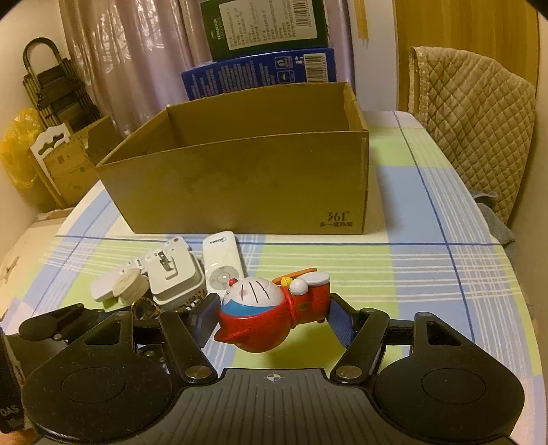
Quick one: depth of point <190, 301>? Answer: Along the camera's viewing axis, point <190, 301> is 25.9 cm out.
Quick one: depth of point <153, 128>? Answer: Along the camera's viewing axis, point <153, 128> is 38.4 cm out.
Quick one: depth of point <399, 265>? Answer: Along the camera's viewing axis, point <399, 265> is 25.0 cm out.
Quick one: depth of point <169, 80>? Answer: Along the camera's viewing axis, point <169, 80> is 130.3 cm out.
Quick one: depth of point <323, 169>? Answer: Along the camera's viewing axis, point <323, 169> is 23.4 cm out.
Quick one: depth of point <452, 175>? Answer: Along the camera's viewing axis, point <452, 175> is 34.3 cm out.
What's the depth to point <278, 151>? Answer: The depth of point <278, 151> is 22.7 cm.
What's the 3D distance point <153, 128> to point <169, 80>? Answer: Measured in 3D, the distance from point <153, 128> to point <169, 80> is 129.3 cm.
